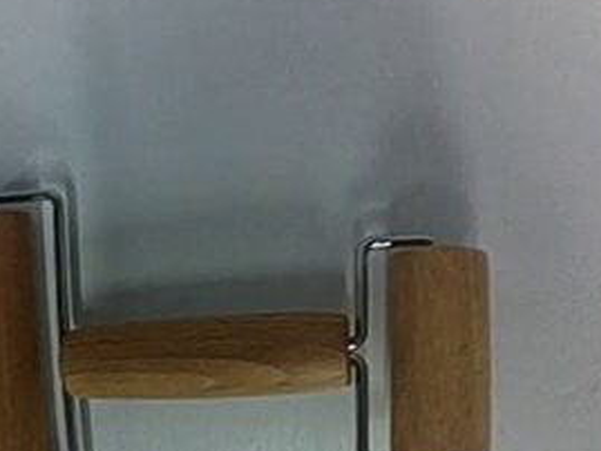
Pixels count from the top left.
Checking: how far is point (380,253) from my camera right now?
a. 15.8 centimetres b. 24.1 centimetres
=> b. 24.1 centimetres
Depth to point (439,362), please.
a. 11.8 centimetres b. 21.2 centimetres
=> b. 21.2 centimetres
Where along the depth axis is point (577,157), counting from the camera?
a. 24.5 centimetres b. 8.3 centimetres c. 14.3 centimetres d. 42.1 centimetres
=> a. 24.5 centimetres
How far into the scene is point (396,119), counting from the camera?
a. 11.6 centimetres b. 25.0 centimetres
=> b. 25.0 centimetres
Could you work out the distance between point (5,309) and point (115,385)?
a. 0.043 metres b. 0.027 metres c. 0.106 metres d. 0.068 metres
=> a. 0.043 metres
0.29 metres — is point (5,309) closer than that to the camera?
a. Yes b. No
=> a. Yes
